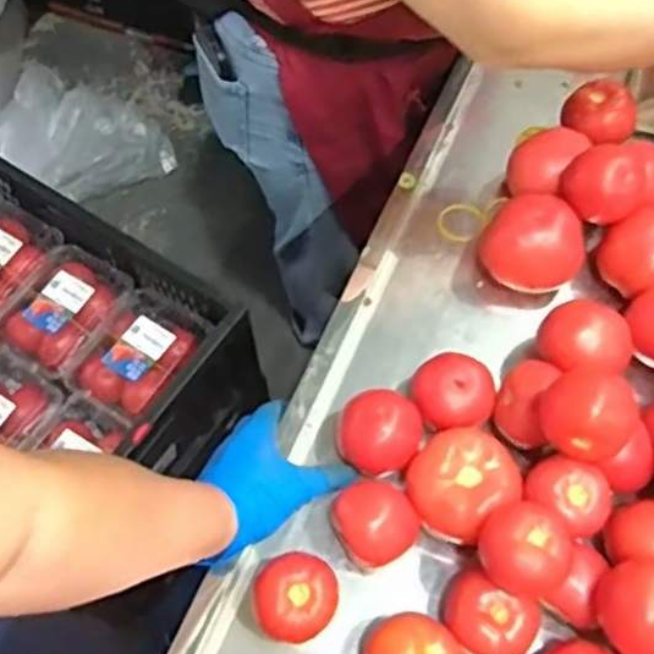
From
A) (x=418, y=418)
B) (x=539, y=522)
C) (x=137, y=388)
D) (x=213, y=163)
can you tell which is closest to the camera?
(x=539, y=522)

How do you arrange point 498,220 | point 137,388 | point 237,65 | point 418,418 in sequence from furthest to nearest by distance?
point 137,388 > point 237,65 > point 498,220 > point 418,418

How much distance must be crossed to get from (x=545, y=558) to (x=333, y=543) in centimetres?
17.0

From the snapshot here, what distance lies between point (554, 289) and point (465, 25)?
0.802 feet

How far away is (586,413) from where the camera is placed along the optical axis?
54.1 centimetres

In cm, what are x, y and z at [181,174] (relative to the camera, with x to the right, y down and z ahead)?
(-32.5, -34.2, 174.3)

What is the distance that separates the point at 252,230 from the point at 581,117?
894 mm

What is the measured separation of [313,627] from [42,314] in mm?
645

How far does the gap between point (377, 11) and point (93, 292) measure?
22.15 inches

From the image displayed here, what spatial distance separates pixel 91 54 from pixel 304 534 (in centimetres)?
159.1

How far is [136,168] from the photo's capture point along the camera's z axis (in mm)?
1688

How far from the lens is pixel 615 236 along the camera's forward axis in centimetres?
66.9

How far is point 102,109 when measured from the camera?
1636 mm

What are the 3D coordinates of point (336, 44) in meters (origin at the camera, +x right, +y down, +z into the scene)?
(0.009, -0.261, 0.721)

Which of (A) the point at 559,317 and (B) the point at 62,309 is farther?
(B) the point at 62,309

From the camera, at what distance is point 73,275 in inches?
41.61

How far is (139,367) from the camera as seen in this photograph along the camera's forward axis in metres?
0.990

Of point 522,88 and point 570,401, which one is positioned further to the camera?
point 522,88

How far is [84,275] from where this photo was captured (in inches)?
41.86

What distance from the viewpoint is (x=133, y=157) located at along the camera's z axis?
5.508 ft

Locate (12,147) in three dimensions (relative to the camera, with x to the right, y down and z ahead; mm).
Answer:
(-655, -375, 1616)

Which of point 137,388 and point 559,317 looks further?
point 137,388

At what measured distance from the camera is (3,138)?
161.4cm
